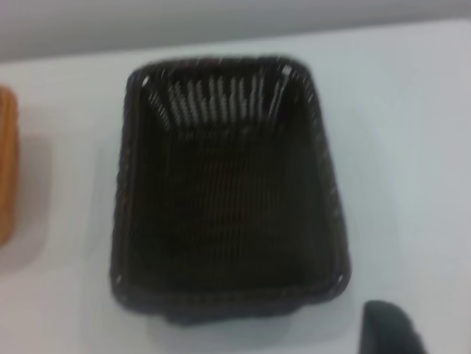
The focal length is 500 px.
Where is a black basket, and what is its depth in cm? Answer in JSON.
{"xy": [229, 230], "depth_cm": 53.1}
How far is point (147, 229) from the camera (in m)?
0.48
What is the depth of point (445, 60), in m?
0.69
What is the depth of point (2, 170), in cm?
52.9
